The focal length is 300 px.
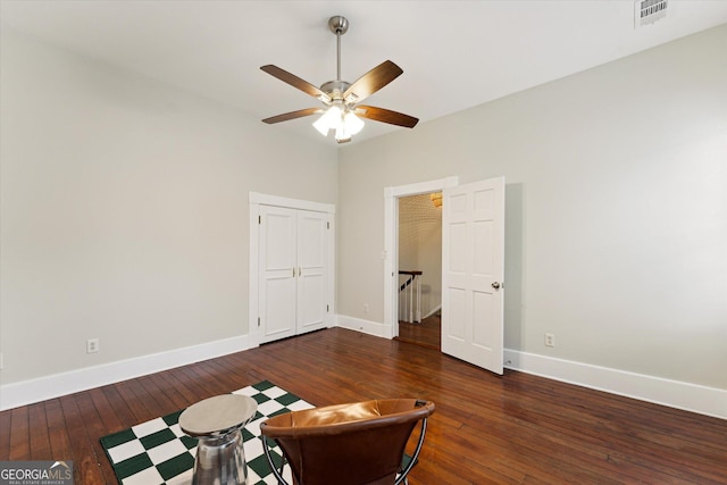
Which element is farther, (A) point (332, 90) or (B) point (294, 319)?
(B) point (294, 319)

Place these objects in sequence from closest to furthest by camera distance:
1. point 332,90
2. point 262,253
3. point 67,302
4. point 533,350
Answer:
point 332,90 → point 67,302 → point 533,350 → point 262,253

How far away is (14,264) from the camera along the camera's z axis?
8.29ft

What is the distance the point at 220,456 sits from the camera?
4.60 feet

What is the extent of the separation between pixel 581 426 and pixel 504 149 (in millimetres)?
2828

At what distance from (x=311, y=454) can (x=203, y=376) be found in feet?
8.66

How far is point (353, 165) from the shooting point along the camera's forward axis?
518cm

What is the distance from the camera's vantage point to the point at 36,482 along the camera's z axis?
172cm

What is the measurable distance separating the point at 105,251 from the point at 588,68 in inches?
204

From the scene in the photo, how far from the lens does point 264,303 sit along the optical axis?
4.26 metres

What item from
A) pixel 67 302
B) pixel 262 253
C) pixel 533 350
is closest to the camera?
pixel 67 302

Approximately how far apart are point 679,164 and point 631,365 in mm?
1856

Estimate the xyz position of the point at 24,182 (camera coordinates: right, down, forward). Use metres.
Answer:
(-2.91, -0.52, 2.57)

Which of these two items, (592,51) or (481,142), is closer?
(592,51)

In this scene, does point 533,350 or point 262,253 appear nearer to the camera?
point 533,350

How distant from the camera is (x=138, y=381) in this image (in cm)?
303

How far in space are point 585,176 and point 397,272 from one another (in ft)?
8.66

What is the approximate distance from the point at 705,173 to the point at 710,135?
1.02 feet

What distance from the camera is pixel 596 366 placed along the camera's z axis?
2.95 meters

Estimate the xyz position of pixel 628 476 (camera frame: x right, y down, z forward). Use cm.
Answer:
(160, 141, 180)

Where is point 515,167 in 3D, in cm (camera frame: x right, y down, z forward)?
(177, -87, 350)

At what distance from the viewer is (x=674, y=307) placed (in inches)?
103

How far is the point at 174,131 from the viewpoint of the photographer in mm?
3434
